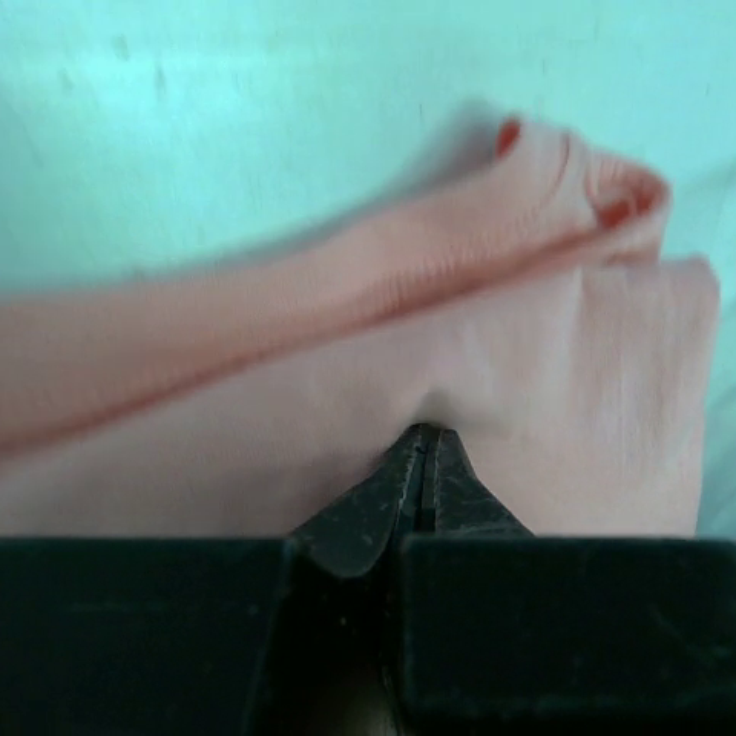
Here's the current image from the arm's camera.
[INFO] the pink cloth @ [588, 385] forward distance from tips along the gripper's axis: 21 mm
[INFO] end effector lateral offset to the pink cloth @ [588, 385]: 42 mm right
